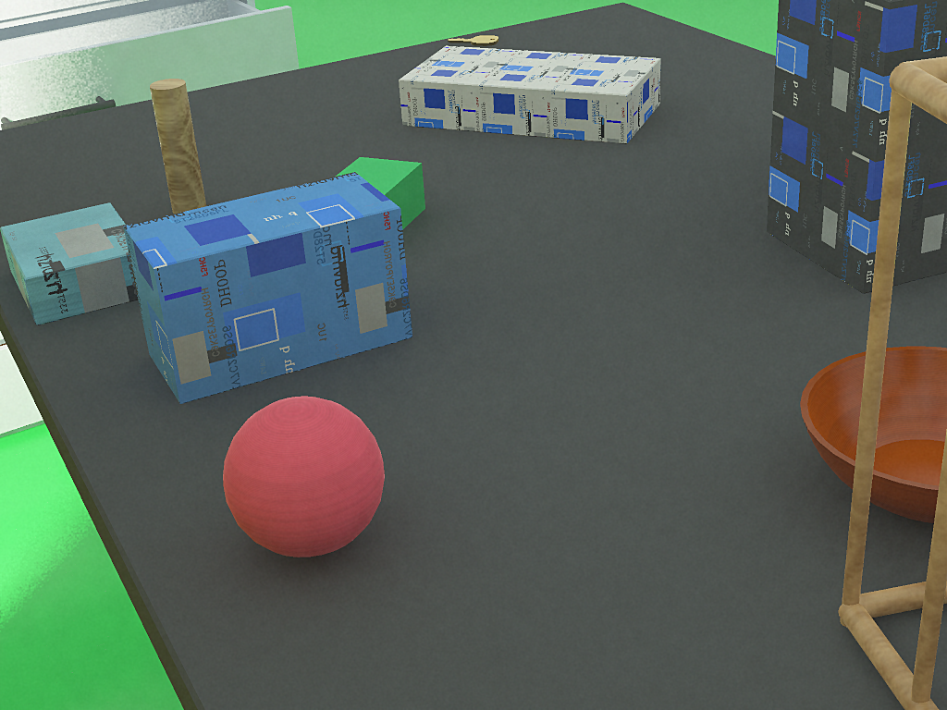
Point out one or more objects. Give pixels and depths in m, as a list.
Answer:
- key (478, 41): 1.213 m

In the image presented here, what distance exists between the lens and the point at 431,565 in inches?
21.65

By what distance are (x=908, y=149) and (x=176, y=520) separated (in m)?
0.423

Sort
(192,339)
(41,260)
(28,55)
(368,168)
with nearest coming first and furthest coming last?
1. (192,339)
2. (41,260)
3. (368,168)
4. (28,55)

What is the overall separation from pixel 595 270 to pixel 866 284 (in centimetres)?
15.4

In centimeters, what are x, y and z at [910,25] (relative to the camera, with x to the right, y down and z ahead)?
(22.1, -16.7, 67.0)

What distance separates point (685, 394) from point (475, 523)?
14.4 cm

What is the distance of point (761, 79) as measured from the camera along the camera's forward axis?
1.078 meters

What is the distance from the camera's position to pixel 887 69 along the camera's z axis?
0.676 metres

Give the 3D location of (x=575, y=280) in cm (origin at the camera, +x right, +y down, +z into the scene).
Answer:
(6.0, -4.4, 77.5)

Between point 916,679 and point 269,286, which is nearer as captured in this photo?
point 916,679

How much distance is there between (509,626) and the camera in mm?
514

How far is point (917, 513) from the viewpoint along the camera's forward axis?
1.744ft

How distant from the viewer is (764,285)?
0.755m

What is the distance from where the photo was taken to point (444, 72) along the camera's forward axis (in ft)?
3.346

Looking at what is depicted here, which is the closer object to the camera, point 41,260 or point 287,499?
point 287,499

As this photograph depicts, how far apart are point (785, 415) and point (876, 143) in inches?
6.49

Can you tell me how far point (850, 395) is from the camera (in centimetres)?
60.2
